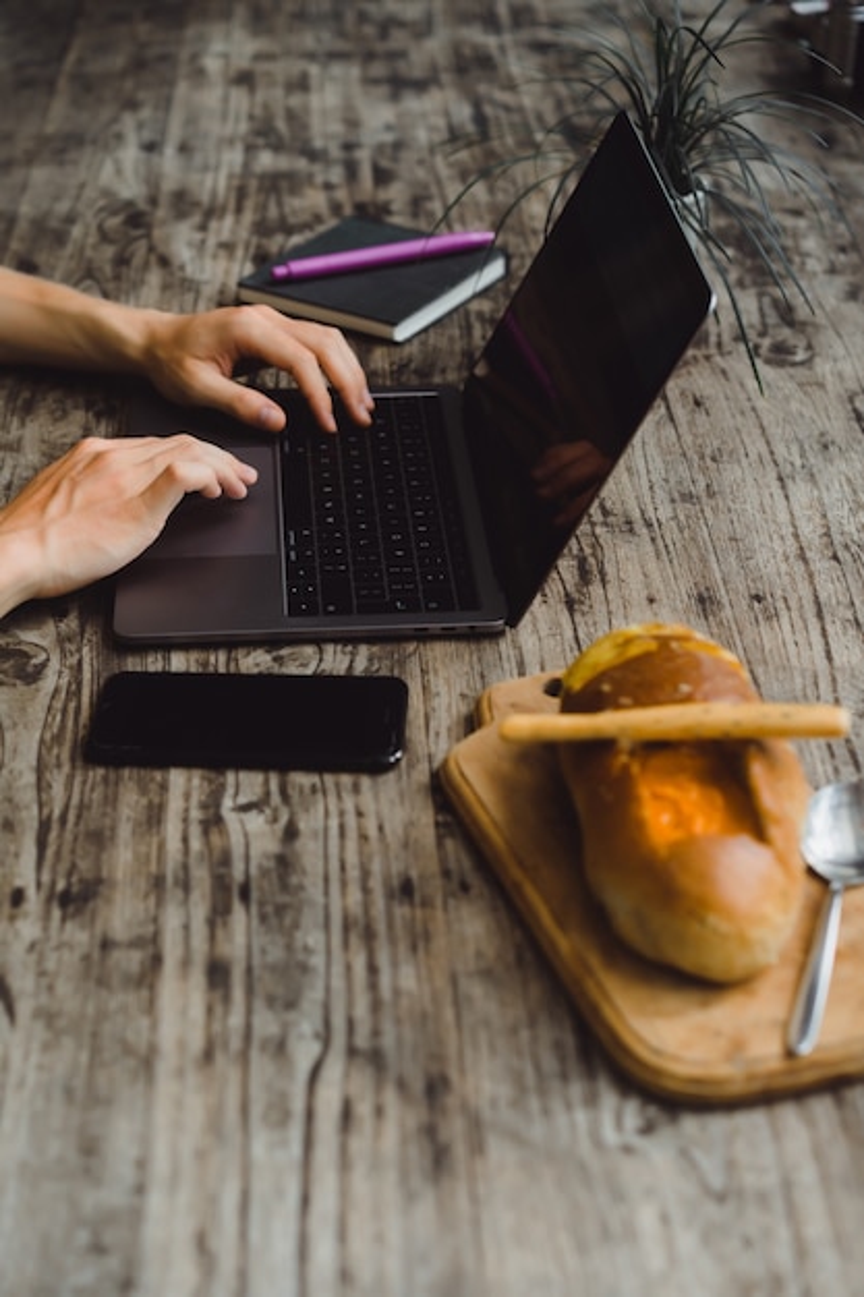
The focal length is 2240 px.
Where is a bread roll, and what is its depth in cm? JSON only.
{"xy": [686, 811], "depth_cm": 100.2}
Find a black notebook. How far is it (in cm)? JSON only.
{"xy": [376, 286], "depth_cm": 150.4}
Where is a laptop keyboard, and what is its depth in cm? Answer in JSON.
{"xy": [373, 516], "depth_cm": 126.4}
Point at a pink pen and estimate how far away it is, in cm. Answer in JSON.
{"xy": [384, 255], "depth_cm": 152.3}
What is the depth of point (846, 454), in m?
1.362
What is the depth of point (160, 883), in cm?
106.4
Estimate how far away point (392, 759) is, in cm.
111.1
